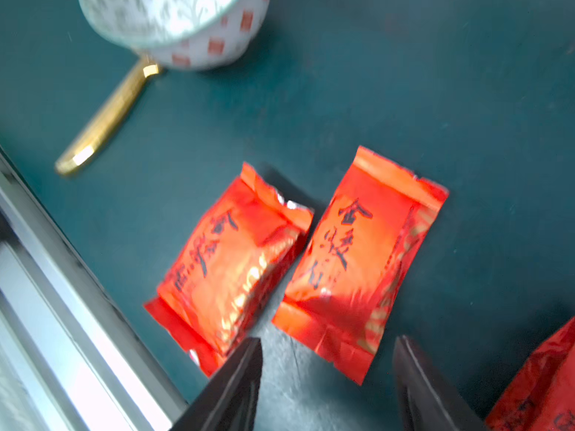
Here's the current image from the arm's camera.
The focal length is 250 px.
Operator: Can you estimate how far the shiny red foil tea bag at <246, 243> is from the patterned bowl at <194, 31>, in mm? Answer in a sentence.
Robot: The straight-line distance between the patterned bowl at <194, 31> and the shiny red foil tea bag at <246, 243> is 108 millimeters.
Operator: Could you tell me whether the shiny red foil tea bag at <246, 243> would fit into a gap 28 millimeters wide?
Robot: nope
